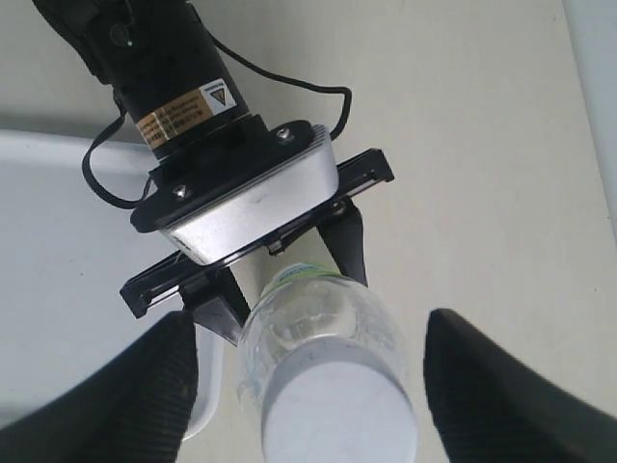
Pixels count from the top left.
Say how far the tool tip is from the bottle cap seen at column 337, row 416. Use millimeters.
My estimate: 17 millimeters.
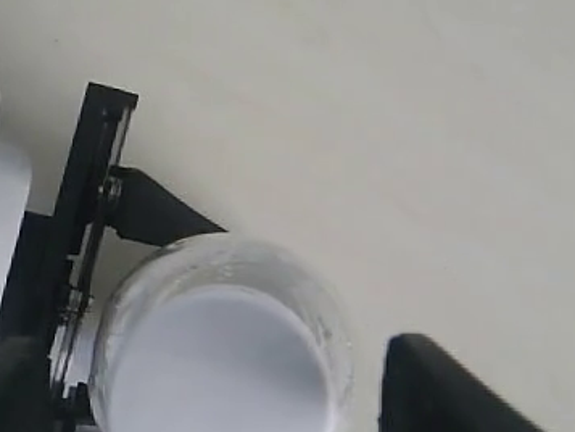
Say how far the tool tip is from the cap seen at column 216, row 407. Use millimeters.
My estimate: 5 millimeters.
